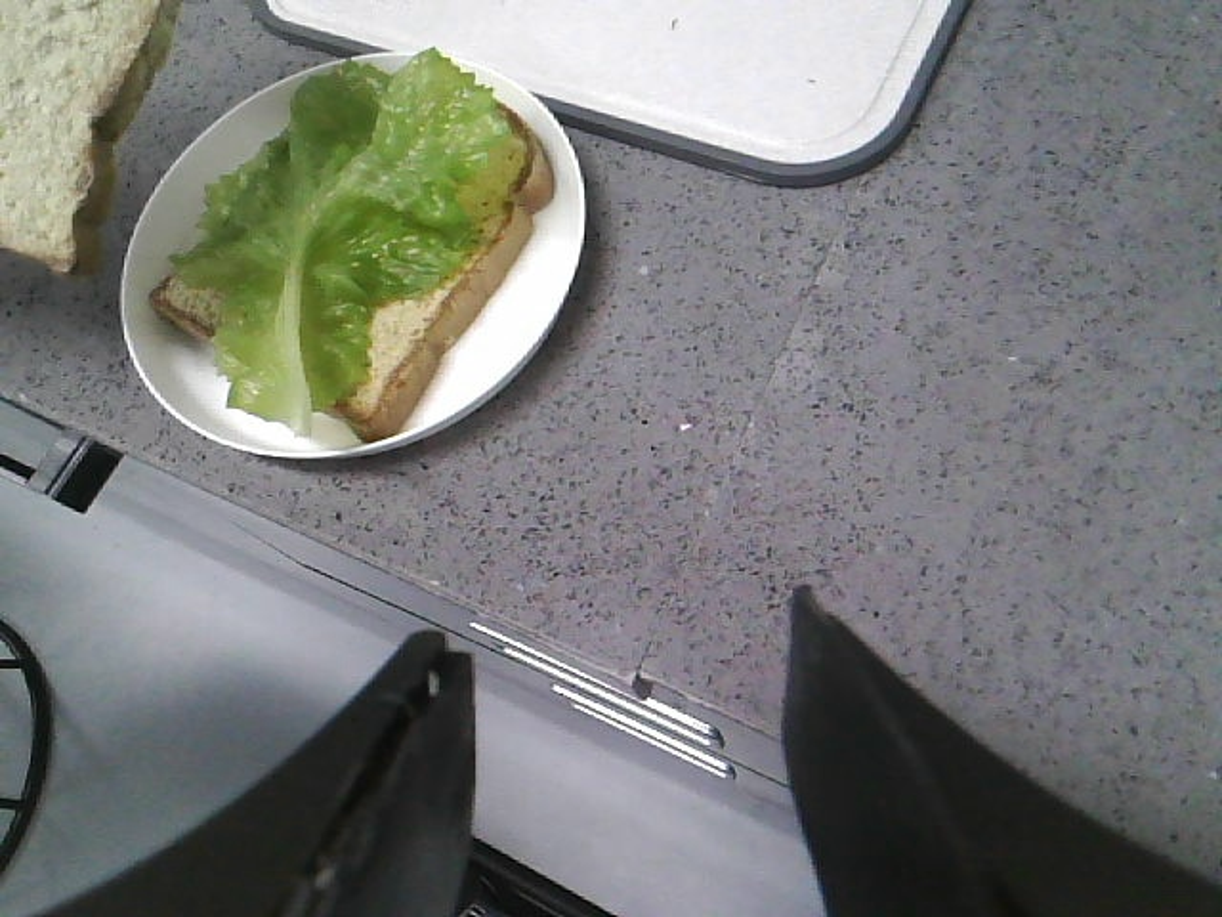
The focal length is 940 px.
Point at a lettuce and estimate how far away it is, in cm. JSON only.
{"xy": [358, 209], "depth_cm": 34.2}
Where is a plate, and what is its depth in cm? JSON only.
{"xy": [506, 333], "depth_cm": 35.1}
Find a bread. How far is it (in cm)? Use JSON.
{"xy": [83, 58], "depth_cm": 28.3}
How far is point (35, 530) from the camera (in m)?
1.352
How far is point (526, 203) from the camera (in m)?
0.367
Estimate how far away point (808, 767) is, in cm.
9.7
